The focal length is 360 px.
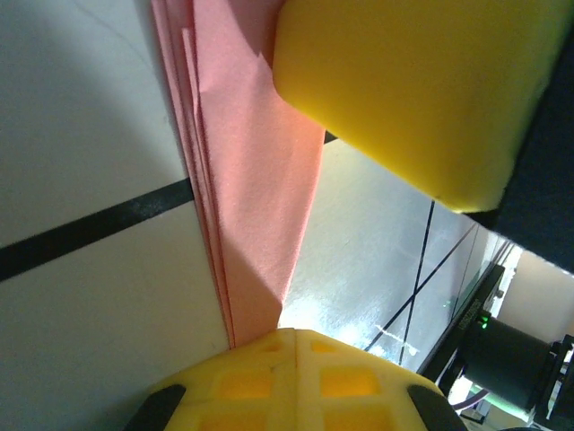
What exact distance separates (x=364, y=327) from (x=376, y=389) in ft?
0.244

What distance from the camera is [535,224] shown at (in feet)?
0.144

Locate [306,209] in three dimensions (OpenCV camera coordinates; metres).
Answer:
(0.005, -0.002, 0.080)

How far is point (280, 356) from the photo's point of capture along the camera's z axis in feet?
0.247

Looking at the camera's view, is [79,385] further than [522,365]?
No

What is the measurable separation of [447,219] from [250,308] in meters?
0.134

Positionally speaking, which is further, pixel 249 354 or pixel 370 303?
pixel 370 303

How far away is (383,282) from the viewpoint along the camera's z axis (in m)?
0.138

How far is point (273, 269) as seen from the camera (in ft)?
0.258

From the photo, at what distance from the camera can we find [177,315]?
6.4cm

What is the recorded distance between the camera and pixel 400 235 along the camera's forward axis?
13.4cm

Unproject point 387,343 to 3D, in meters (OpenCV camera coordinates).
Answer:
(0.049, 0.060, 0.170)

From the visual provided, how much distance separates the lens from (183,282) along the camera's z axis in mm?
62

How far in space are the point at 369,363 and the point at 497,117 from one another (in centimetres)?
5.3

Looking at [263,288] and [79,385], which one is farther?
[263,288]

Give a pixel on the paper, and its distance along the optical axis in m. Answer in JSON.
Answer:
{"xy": [256, 180], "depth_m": 0.066}

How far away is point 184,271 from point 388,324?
0.125 metres

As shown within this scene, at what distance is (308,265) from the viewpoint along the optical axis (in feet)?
0.301
